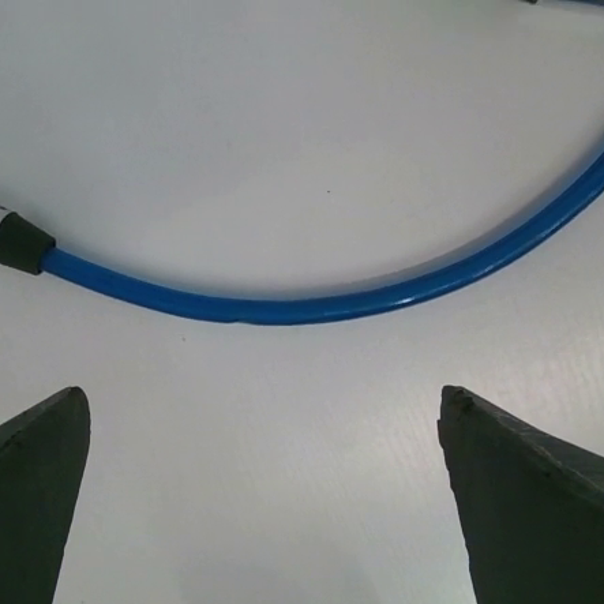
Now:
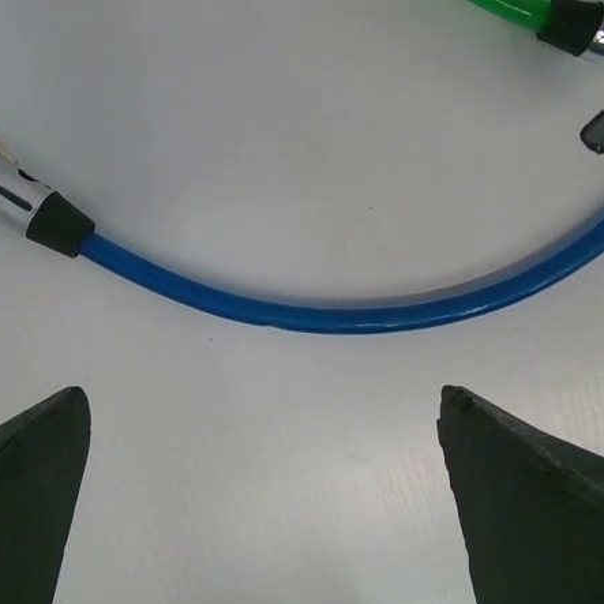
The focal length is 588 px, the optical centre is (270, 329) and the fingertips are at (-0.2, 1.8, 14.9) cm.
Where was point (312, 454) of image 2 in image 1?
[298, 444]
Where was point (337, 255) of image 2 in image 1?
[300, 244]
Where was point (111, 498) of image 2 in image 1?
[104, 496]
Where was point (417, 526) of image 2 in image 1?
[412, 506]
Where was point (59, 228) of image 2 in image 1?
[19, 248]
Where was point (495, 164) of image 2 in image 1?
[459, 132]
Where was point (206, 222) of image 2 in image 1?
[163, 226]
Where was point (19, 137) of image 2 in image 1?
out of view
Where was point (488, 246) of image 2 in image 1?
[458, 218]
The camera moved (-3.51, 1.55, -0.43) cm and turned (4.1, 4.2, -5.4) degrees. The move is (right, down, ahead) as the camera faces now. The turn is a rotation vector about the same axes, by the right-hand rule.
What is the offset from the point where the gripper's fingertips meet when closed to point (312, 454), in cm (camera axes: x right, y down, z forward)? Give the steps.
In image 1: (298, 444)
Lens distortion: small
Corrected for the turn = (298, 444) rotated by (-4.1, -4.2, 5.4) degrees = (242, 488)
Parallax in x = 242 - 312 = -70 px
Pixels from centre = 242 - 270 = -28 px
Depth = (focal length · move right - pixels from centre · move ahead) / parallax = (588 · (-3.51) - (-28) · (-0.43)) / (-70) = (-2063.88 - 12.04) / (-70) = -2075.92 / (-70) = 29.7 cm
Right of the camera = (x - centre x) · depth / focal length = (312 - 270) · 29.7 / 588 = 2.1 cm
Down from the camera = (y - centre y) · depth / focal length = (454 - 329) · 29.7 / 588 = 6.3 cm
From the fingertips = (right, down, depth) - fingertips = (2.1, 6.3, 29.7) - (-0.2, 1.8, 14.9) = (2.3, 4.5, 14.8) cm
Between the fingers? no
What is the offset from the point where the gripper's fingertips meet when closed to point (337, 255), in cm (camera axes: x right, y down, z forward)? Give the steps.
In image 1: (300, 244)
Lens distortion: small
Corrected for the turn = (300, 244) rotated by (-4.1, -4.2, 5.4) degrees = (263, 288)
Parallax in x = 263 - 337 = -74 px
Pixels from centre = 263 - 270 = -7 px
Depth = (focal length · move right - pixels from centre · move ahead) / parallax = (588 · (-3.51) - (-7) · (-0.43)) / (-74) = (-2063.88 - 3.01) / (-74) = -2066.89 / (-74) = 27.9 cm
Right of the camera = (x - centre x) · depth / focal length = (337 - 270) · 27.9 / 588 = 3.2 cm
Down from the camera = (y - centre y) · depth / focal length = (255 - 329) · 27.9 / 588 = -3.5 cm
From the fingertips = (right, down, depth) - fingertips = (3.2, -3.5, 27.9) - (-0.2, 1.8, 14.9) = (3.4, -5.3, 13.0) cm
Between the fingers? no
